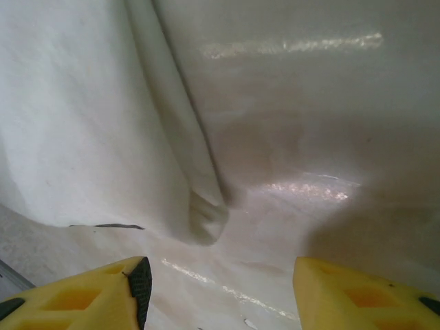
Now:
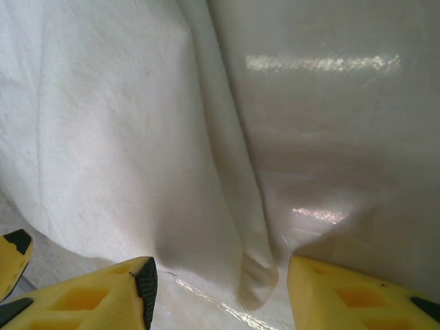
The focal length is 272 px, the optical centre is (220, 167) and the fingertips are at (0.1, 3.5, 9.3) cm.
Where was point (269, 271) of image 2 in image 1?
[219, 209]
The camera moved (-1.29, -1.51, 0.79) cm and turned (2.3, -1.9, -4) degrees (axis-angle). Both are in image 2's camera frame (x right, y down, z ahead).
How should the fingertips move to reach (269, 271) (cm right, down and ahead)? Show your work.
Match in image 1: (219, 209)
Lens distortion: small
With the camera's turn undone = (219, 209) rotated by (-2.3, 1.9, 4) degrees = (225, 220)
Disparity in y = 220 − 271 = -51 px
Pixels from centre = 220 − 167 = 53 px
Depth = (focal length × move down − pixels from centre × move ahead) / disparity = (272 × (-1.51) − 53 × 0.79) / (-51) = (-410.72 − 41.87) / (-51) = -452.59 / (-51) = 8.9 cm
Right of the camera = (x − centre x) × depth / focal length = (269 − 220) × 8.9 / 272 = 1.6 cm
Down from the camera = (y − centre y) × depth / focal length = (271 − 167) × 8.9 / 272 = 3.4 cm
Offset = (right, down, depth) − fingertips = (1.6, 3.4, 8.9) − (0.1, 3.5, 9.3) = (1.5, -0.1, -0.4) cm
Between the fingers? yes
